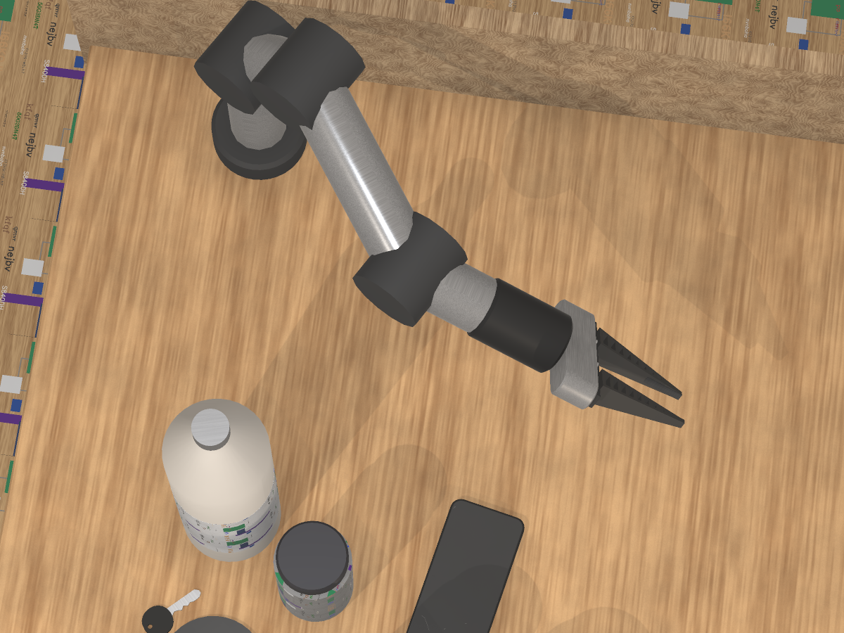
Tell me if the jar seen at (314, 571) is nearer to the camera than 5 feet. True or false?
Answer:
false
What's the distance to the spot at (295, 564) from the camera position? Answer in feet. No need to be exact.
Answer:
roughly 8 feet
What's the depth to the key seen at (164, 615)? Answer in feet. No need to be exact.
Answer:
roughly 8 feet
closer to camera: the bottle seen at (223, 479) or the spot at (303, 150)?
Answer:
the bottle seen at (223, 479)
Say the depth of the spot at (258, 531). Answer in feet. No need to be exact.
Answer:
roughly 8 feet
Depth estimate for the spot at (333, 233), please. Answer in feet. No need to be exact.
Answer:
roughly 8 feet
How far away does the spot at (179, 67) sit from the point where this was shot? Answer in feet. No need to be exact.
Answer:
roughly 8 feet
